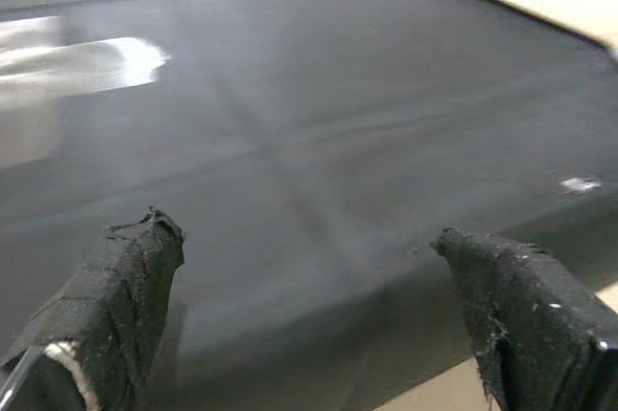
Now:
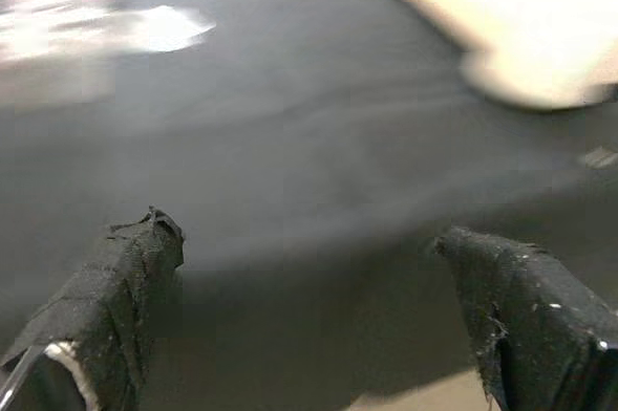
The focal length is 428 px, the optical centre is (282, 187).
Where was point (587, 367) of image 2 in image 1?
on the gripper
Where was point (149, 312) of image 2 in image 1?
on the gripper
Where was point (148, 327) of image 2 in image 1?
on the gripper
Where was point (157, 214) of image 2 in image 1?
on the gripper
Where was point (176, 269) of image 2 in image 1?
on the gripper
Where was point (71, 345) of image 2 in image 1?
on the gripper
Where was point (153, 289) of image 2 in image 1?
on the gripper
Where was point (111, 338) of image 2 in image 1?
on the gripper
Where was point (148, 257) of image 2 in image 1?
on the gripper
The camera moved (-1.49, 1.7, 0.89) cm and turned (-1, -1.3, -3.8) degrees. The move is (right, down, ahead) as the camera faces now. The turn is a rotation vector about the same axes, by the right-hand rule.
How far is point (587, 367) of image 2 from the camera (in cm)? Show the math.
Match in image 1: it moves with the camera, so can't triangulate
Depth ≈ 6.0 cm
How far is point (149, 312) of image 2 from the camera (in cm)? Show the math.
Match in image 1: it moves with the camera, so can't triangulate
Depth ≈ 8.3 cm
